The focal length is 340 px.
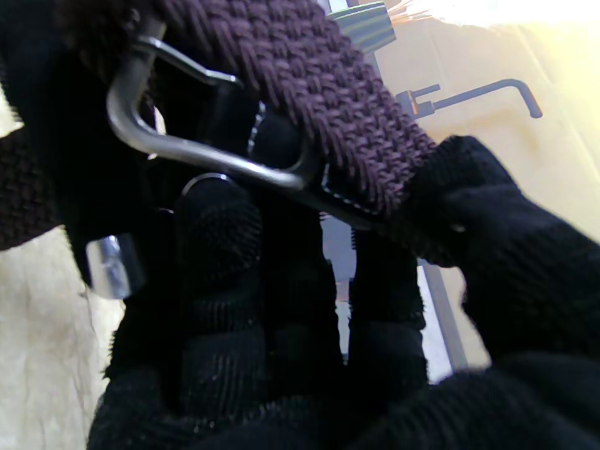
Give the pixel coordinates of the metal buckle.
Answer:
(188, 150)

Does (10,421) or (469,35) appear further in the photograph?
(469,35)

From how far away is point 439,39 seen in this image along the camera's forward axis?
1.550 feet

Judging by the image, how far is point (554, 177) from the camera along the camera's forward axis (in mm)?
371

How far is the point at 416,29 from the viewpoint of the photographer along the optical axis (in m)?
0.490

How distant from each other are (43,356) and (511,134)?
492 millimetres

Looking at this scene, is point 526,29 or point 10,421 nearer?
point 10,421

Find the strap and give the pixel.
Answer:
(313, 80)

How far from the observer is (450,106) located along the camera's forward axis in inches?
17.09

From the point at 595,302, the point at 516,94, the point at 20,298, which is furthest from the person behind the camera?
the point at 516,94

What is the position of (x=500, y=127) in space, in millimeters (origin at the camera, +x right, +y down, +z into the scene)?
(234, -114, 406)

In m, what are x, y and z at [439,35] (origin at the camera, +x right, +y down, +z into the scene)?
(0.191, -0.261, 0.475)

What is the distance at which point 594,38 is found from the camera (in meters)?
0.406

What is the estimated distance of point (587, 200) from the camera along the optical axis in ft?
1.163

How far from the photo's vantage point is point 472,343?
1.172 feet

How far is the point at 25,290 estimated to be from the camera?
0.727 feet

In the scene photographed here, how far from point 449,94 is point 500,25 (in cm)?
11.8

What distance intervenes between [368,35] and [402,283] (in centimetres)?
50.4

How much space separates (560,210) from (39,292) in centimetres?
47.2
